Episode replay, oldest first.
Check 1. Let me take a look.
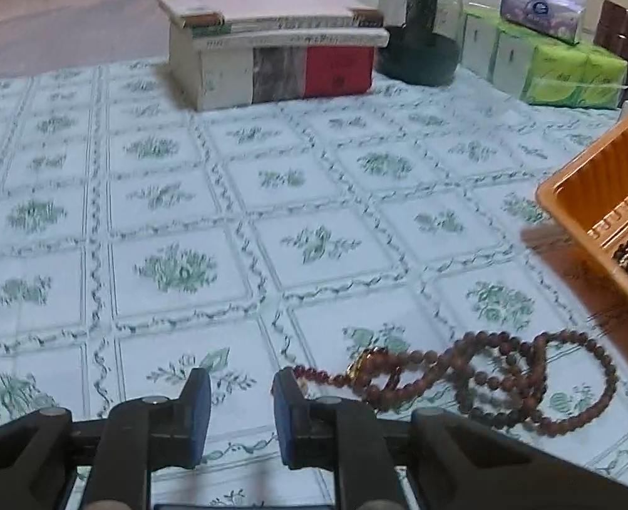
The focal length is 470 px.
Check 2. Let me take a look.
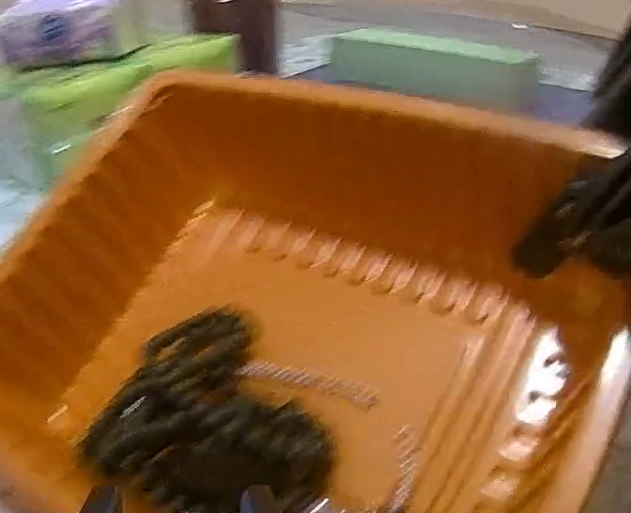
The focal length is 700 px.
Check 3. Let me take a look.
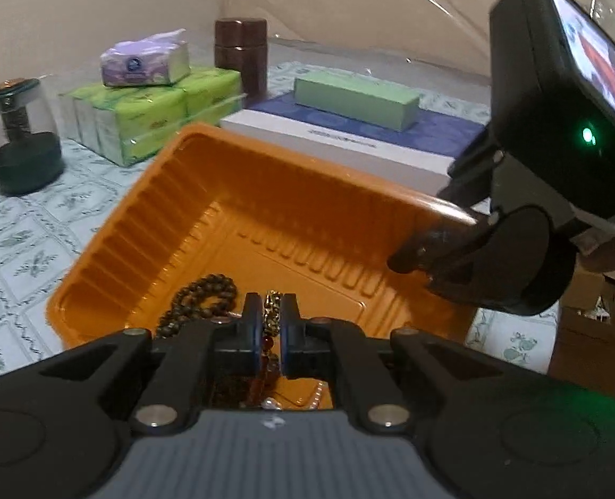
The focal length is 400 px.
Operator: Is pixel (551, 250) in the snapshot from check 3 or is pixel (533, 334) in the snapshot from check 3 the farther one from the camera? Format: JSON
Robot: {"estimate": "pixel (533, 334) in the snapshot from check 3"}
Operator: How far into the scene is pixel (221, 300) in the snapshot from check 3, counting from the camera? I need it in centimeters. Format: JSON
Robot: {"estimate_cm": 29.0}
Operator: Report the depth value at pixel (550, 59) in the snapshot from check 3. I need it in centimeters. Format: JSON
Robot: {"estimate_cm": 8.1}
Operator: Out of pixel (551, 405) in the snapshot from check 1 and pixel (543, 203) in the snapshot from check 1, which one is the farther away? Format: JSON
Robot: {"estimate": "pixel (543, 203) in the snapshot from check 1"}
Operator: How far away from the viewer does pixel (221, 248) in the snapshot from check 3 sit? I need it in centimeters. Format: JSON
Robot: {"estimate_cm": 32.2}
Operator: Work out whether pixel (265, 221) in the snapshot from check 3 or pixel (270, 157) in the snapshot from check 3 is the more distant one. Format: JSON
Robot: {"estimate": "pixel (265, 221) in the snapshot from check 3"}
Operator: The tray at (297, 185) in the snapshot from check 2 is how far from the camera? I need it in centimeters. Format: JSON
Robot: {"estimate_cm": 32.8}
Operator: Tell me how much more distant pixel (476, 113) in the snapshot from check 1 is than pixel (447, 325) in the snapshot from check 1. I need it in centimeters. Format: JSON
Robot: {"estimate_cm": 24.1}
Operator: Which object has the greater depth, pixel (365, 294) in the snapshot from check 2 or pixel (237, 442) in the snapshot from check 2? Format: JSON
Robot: {"estimate": "pixel (365, 294) in the snapshot from check 2"}
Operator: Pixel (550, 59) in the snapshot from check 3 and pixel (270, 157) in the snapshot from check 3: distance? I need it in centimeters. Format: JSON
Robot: {"estimate_cm": 21.3}
